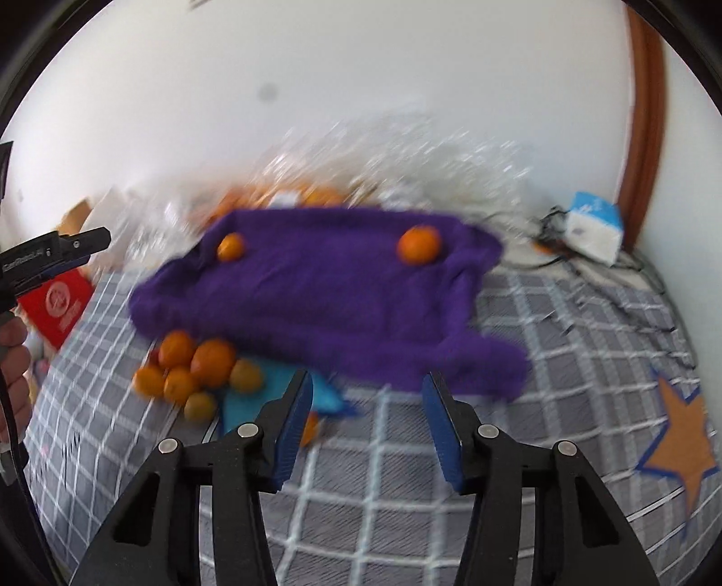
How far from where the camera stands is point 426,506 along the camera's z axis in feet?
0.440

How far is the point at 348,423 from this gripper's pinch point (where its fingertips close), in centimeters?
7.0

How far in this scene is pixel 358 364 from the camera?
0.195 metres

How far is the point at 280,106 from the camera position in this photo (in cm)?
37.8

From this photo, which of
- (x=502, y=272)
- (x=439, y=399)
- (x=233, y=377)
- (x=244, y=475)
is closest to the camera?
(x=244, y=475)

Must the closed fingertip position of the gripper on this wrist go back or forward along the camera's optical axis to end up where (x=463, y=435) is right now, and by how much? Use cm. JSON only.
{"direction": "back", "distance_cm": 5.8}

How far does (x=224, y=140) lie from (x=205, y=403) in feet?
1.642

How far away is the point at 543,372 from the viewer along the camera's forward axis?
0.187 m

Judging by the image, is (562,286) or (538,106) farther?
(538,106)

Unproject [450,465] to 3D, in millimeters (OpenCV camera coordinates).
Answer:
(24, 46, 68)

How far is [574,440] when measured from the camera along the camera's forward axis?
0.460ft

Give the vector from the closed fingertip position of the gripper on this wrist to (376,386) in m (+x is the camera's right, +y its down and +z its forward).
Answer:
(0.006, 0.023, 0.071)

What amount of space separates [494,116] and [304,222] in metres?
0.352

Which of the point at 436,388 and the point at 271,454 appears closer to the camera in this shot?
the point at 271,454

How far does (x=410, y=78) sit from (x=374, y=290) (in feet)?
1.160

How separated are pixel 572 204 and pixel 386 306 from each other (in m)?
0.335

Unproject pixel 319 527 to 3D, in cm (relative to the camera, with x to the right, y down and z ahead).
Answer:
(-2.8, 13.4, 12.8)

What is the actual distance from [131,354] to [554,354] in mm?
427

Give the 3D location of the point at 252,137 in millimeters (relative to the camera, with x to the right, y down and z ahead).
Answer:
(-215, -319, 422)

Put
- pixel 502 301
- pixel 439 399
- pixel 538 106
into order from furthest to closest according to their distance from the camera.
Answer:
1. pixel 538 106
2. pixel 502 301
3. pixel 439 399

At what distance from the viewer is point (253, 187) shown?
419mm

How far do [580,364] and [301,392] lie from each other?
21.7cm

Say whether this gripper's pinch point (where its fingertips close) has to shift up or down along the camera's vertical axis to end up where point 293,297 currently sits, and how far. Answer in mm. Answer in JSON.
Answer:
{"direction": "up", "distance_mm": 46}

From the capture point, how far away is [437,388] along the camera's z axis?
96 mm

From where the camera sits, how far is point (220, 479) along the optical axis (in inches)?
2.09

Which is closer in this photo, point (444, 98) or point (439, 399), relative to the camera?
point (439, 399)

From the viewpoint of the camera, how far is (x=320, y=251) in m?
0.325
